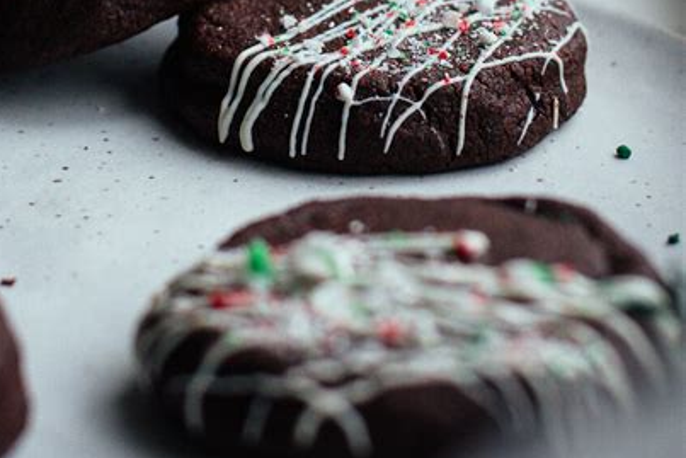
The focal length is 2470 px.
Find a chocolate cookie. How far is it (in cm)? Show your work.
Location: (407, 331)
Endpoints: (142, 351), (673, 310)
Size in pixels = sqrt((673 - 142)^2 + (351 - 310)^2) = 533 px
True size ≈ 8.3 cm
Distance from the camera = focal length * true size / size in pixels = 2470 * 8.3 / 533 = 38.5 cm
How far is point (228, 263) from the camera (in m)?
0.400
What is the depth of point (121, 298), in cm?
41.8
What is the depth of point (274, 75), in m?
0.451
